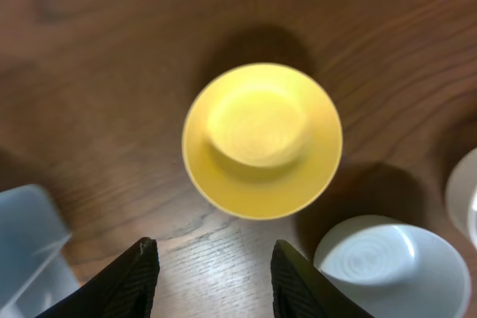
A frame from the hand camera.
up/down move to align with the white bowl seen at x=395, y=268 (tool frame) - down: 14.0 cm
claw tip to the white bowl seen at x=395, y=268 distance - 26.3 cm
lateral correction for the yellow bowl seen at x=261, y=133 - right
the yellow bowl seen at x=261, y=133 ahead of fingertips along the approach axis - 17.2 cm
